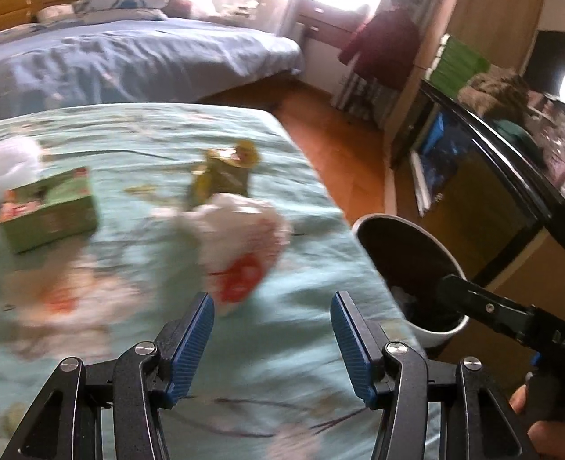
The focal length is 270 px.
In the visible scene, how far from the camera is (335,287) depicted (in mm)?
210

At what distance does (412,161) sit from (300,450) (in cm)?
122.5

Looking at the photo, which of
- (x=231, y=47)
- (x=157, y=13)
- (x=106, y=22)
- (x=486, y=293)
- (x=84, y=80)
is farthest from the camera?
(x=157, y=13)

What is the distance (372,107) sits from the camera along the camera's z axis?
2234mm

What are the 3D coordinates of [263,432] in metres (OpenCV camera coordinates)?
(-0.009, 0.113, 0.121)

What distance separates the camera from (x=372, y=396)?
64mm

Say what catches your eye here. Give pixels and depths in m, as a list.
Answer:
- blue-covered bed [116, 57]: 0.430 m

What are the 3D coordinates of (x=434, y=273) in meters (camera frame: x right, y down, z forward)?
(0.245, 0.070, 0.382)

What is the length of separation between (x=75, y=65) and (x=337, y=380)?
2.107 feet

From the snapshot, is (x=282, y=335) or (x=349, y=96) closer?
(x=282, y=335)

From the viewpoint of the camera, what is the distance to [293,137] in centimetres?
155.3

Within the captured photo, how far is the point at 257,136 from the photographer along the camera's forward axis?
340mm

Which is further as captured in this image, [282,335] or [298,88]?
[298,88]

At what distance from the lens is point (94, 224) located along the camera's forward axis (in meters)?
0.171

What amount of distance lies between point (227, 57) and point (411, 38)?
5.324 feet

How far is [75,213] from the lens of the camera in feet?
0.509

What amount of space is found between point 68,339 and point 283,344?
137 millimetres

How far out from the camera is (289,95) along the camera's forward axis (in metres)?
2.171
